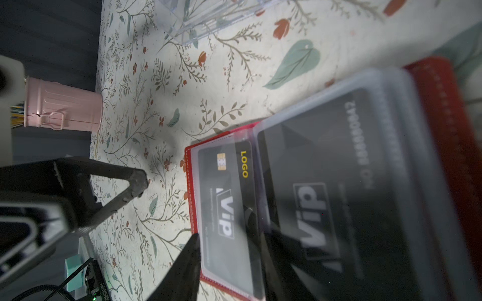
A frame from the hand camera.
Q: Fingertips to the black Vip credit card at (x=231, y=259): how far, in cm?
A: 2.0
